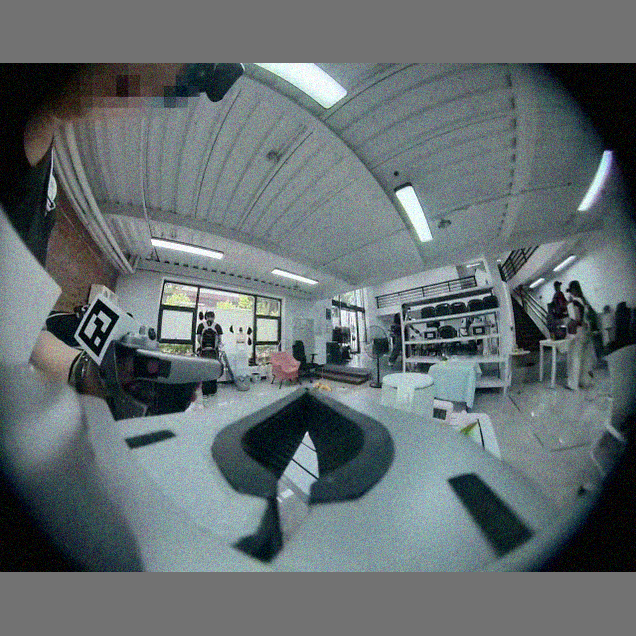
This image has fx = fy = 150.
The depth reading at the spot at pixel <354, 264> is 3.32 m.
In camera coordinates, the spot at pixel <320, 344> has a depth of 5.04 m.
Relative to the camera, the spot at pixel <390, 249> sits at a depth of 2.64 m.
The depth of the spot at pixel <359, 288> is 4.27 m.
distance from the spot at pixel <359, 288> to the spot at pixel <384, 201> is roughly 2.95 m
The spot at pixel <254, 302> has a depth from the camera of 4.56 m.
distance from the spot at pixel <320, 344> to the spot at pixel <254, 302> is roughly 2.57 m
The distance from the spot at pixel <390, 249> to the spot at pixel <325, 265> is 1.43 m.
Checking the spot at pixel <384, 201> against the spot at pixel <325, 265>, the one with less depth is the spot at pixel <384, 201>.
